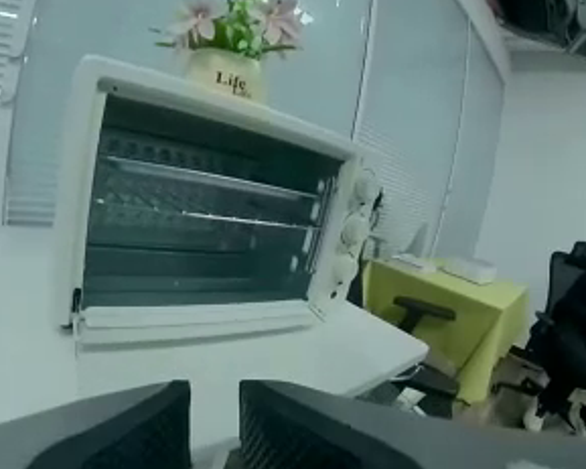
<question>Okay, the lowered door at (207, 321) versus pixel (118, 98): which one's closer to the camera?</question>
<answer>Pixel (118, 98)</answer>
<question>Depth check: which is nearer the camera, pixel (430, 82) or pixel (78, 309)?</question>
<answer>Pixel (78, 309)</answer>
<question>Could you estimate how far the oven at (211, 210) is from the camera?</question>
<answer>35.8 cm</answer>
<question>Distance of pixel (92, 181) from the lens?</question>
<answer>22.9 cm</answer>
<question>Pixel (94, 1) is how far from the camera?</question>
<answer>48.9 cm</answer>
<question>Looking at this photo, what's the depth of pixel (177, 447)?</question>
<answer>8.7 cm</answer>
<question>What's the range from the camera to pixel (45, 293)?</question>
<answer>30.9 cm</answer>
